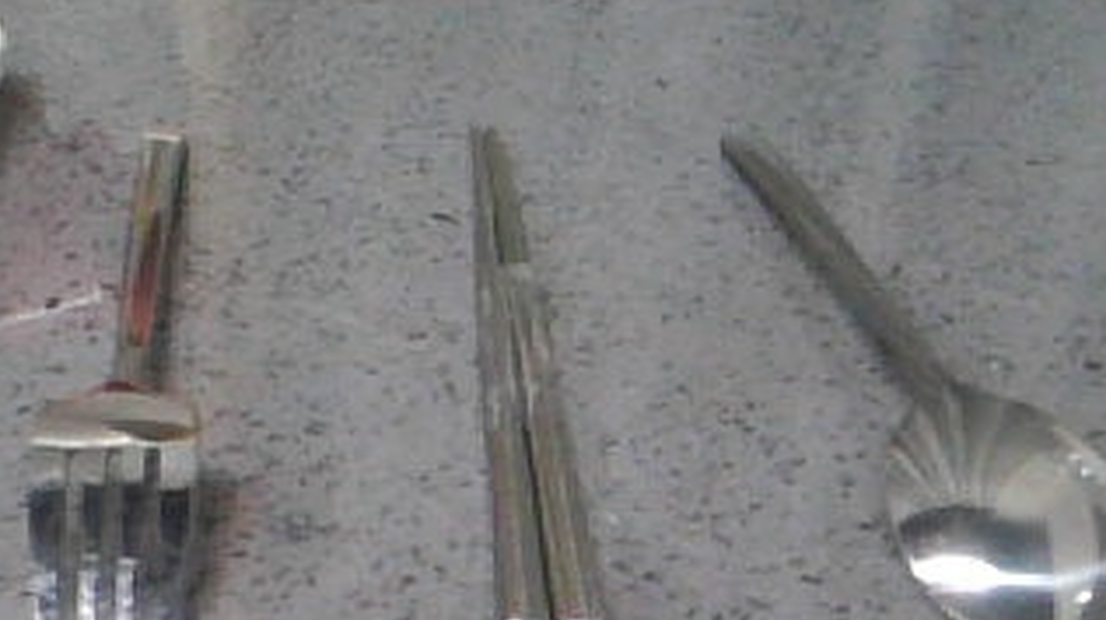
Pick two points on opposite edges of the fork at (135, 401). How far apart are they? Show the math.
True size: about 1.8 cm
Edge pixels: (54, 401), (187, 401)
Size in the image = 187 - 54 = 133 px
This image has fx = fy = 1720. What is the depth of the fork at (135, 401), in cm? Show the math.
Distance from the camera = focal length * true size / size in the image = 1720 * 1.8 / 133 = 23.3 cm
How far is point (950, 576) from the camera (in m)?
0.24
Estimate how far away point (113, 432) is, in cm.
23.4
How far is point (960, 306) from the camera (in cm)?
31.9
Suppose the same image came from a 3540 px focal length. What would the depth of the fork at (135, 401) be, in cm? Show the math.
Distance from the camera = focal length * true size / size in the image = 3540 * 1.8 / 133 = 47.9 cm
